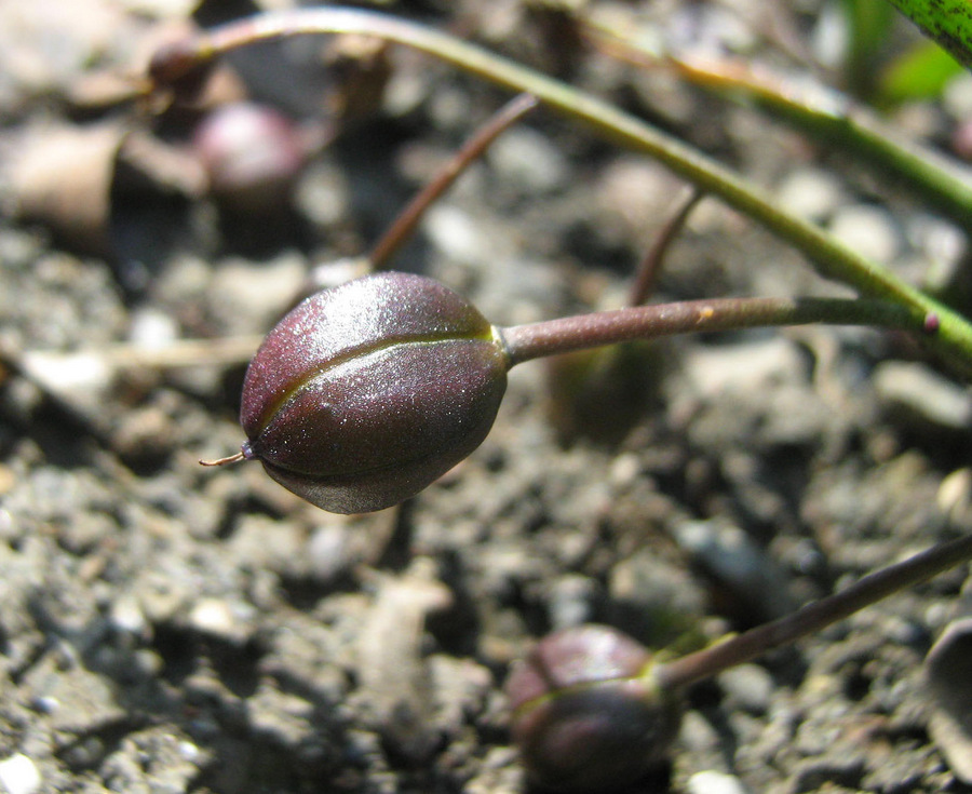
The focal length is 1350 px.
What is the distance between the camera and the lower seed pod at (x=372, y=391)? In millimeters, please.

Depth: 48mm.

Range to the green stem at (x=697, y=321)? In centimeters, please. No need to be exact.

The depth is 5cm.

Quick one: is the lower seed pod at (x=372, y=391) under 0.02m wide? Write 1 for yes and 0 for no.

1

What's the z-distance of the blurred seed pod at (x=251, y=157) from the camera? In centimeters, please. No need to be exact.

It's 7cm away.

